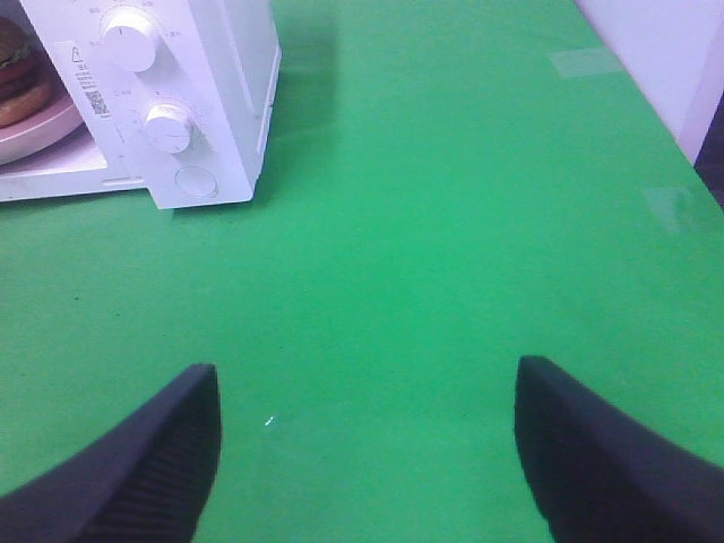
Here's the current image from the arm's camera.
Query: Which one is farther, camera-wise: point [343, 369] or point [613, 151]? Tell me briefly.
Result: Point [613, 151] is further.
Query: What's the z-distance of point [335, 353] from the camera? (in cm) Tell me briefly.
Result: Looks like 43.0 cm.
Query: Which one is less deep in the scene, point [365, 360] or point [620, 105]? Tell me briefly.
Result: Point [365, 360].
